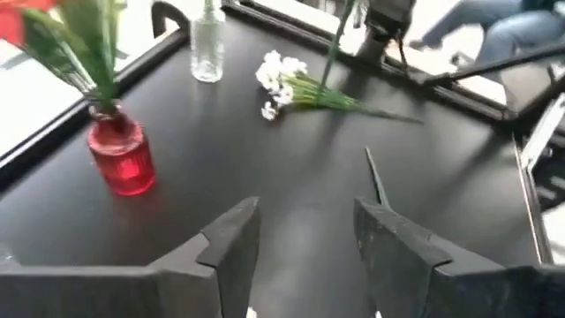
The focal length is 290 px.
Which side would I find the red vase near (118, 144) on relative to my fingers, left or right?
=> Left.
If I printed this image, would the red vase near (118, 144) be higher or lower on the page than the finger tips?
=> Higher.
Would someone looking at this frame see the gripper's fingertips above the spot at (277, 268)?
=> Yes.
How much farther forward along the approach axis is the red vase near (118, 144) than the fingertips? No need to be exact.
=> 8in.
